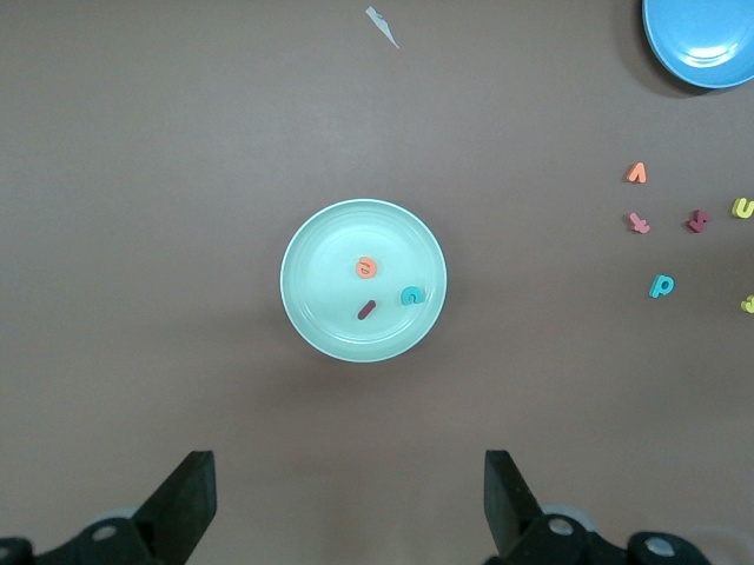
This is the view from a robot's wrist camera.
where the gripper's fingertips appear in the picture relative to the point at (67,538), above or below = above
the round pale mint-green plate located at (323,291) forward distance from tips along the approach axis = 40 centimetres
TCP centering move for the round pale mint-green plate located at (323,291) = left: 6 centimetres and up: 2 centimetres
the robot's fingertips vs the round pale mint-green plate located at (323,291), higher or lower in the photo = lower
